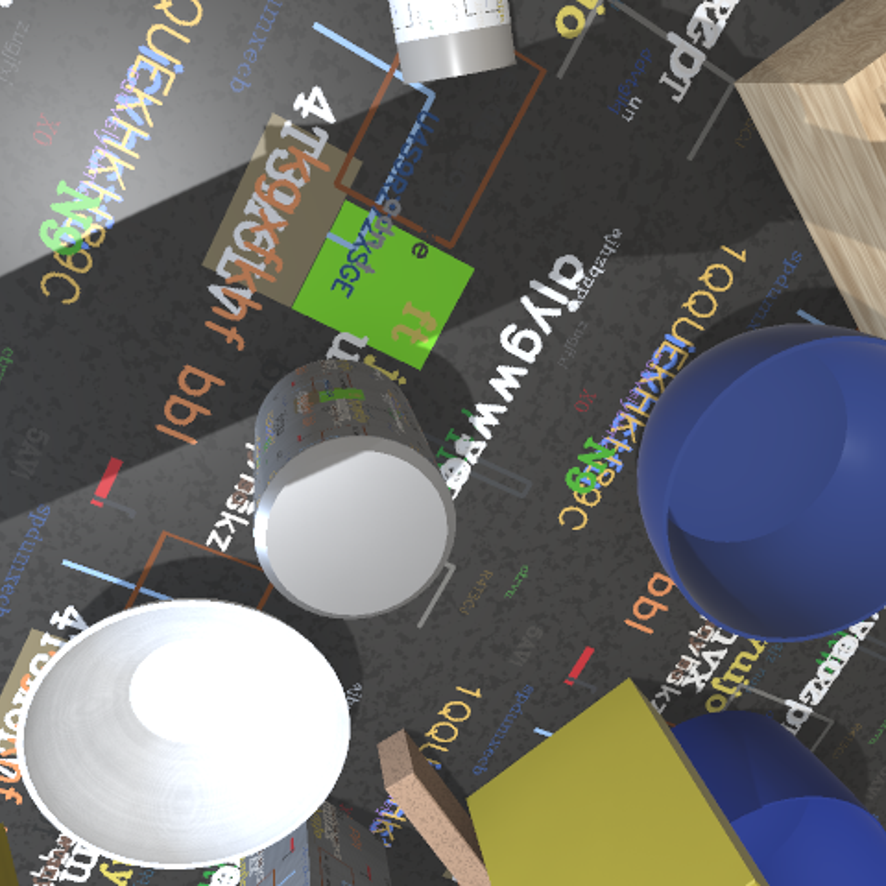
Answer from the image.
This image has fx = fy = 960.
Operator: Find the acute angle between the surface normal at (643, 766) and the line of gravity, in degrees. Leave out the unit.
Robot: 90
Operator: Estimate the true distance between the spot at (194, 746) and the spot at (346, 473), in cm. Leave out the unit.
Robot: 23
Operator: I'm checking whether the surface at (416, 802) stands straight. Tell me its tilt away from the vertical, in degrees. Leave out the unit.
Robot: 90
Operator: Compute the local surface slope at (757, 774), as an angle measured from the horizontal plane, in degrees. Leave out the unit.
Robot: 87
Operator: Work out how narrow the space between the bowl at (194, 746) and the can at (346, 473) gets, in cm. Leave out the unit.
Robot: 4
